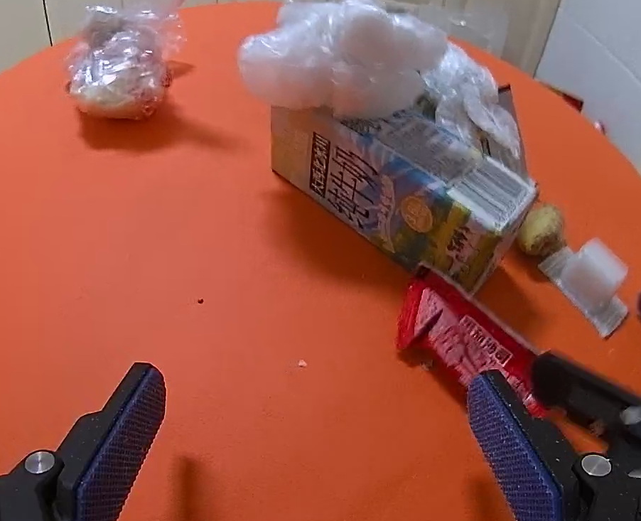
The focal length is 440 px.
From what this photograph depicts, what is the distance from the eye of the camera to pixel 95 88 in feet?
0.810

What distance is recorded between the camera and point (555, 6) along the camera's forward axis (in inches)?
51.13

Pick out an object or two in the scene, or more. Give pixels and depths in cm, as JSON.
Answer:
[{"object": "round orange table", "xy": [28, 255], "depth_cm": 19.8}, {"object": "red wrapper", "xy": [462, 333], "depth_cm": 16.8}, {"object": "tied plastic bag", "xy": [121, 70], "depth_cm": 24.7}, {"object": "milk carton", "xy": [398, 198], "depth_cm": 18.6}]

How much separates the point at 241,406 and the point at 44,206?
0.538ft

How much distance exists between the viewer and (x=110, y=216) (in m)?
0.221

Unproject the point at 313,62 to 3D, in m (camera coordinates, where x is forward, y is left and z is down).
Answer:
(0.166, 0.002, -0.077)

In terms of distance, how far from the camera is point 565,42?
1273mm

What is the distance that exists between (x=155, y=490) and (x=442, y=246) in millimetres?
144

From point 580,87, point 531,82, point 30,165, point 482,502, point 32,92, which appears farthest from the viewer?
point 580,87

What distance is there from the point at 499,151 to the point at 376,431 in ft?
0.458

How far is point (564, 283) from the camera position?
0.210 meters

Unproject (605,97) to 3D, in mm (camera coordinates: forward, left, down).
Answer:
(1056, -816, -463)

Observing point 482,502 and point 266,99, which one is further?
point 266,99

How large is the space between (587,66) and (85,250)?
146.7cm

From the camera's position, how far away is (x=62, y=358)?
0.541 ft

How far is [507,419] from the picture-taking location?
9.8 cm

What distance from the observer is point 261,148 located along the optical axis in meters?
0.272

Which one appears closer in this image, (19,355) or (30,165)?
(19,355)
